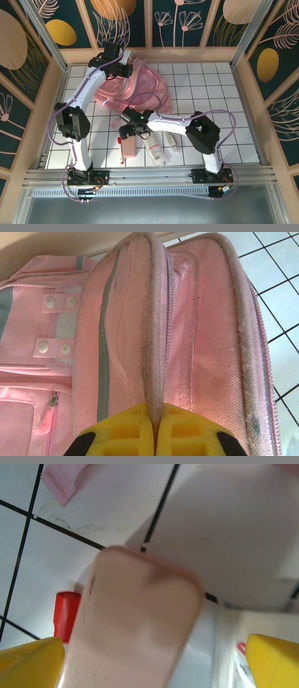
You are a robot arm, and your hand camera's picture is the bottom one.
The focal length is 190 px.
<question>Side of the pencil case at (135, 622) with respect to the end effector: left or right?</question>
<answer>Left!</answer>
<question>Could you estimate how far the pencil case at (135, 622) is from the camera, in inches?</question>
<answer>Roughly 4 inches from the viewpoint.</answer>
